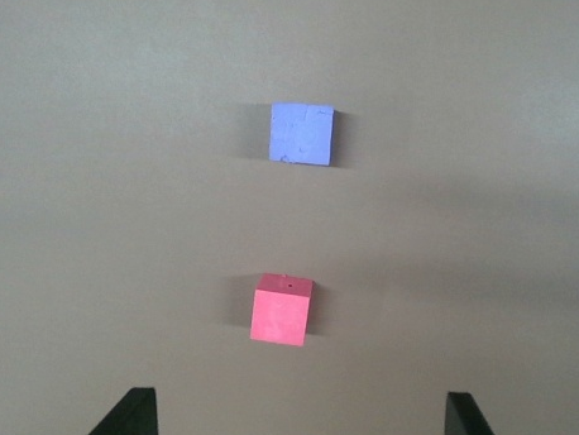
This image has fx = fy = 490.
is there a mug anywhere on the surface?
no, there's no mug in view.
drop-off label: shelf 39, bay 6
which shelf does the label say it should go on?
shelf 39
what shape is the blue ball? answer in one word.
cube
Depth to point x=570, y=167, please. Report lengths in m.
0.536
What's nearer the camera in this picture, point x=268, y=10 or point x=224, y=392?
point x=268, y=10
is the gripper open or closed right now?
it's open
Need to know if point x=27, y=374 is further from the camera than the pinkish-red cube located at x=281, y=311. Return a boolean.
True
